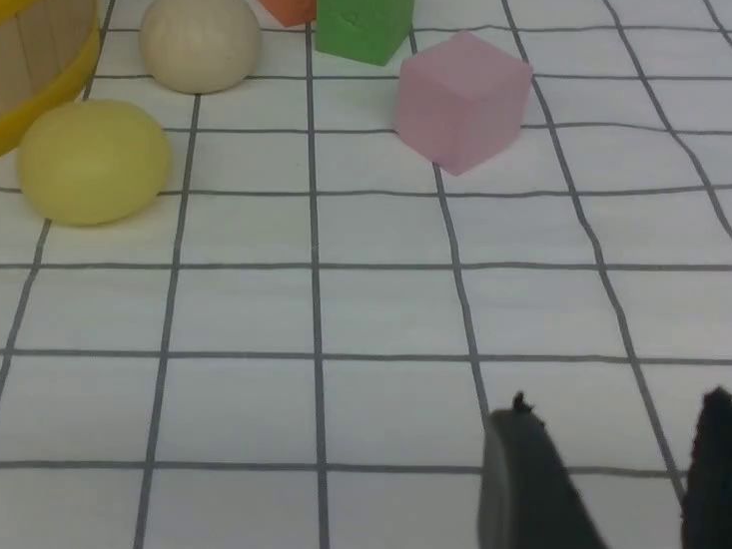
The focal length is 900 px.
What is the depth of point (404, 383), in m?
0.275
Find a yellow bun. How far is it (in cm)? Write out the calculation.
Pixel: (92, 161)
Opposite edges: (16, 172), (171, 153)
Size in pixels = √((171 − 16)² + (172 − 153)²) = 156 px
True size ≈ 5.4 cm
Depth = focal length × true size / size in pixels = 900 × 5.4 / 156 = 31.2 cm
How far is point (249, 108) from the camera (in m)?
0.380
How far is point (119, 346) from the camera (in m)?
0.289
